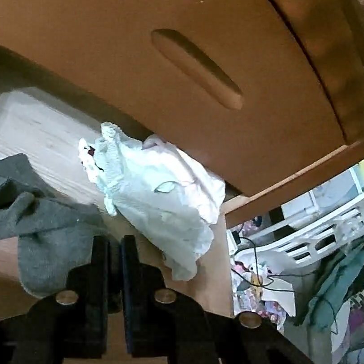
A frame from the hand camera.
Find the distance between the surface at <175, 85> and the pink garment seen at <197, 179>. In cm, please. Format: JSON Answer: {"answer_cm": 10.7}
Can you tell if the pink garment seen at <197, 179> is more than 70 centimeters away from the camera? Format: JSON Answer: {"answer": false}
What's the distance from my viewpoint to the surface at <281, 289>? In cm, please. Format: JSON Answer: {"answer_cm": 89.6}
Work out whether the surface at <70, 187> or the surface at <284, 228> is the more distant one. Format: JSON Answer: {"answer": "surface at <284, 228>"}
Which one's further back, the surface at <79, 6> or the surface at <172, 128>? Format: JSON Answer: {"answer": "surface at <172, 128>"}
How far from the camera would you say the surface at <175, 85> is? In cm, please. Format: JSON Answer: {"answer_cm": 20.4}
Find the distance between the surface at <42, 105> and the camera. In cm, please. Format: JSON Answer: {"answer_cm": 27.8}
